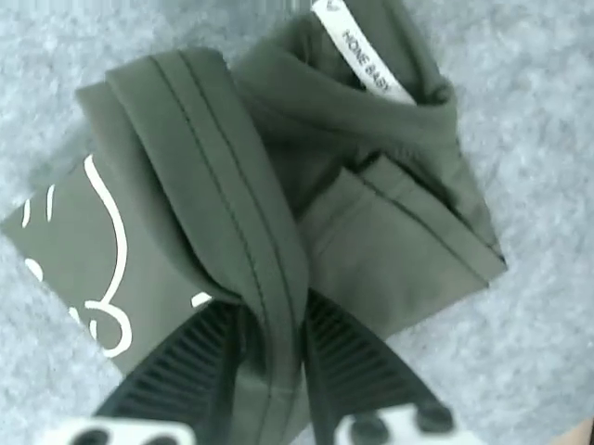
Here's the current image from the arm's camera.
Q1. From the camera's point of view, is the point at (324, 284) more than 8 cm away? (yes/no)
A1. Yes.

Q2. Work out how far the point at (531, 73) is from the camera's viewpoint.
A2. 17.3 cm.

Q3. Depth of the point at (530, 120) from the viewer?
A3. 17.9 cm.

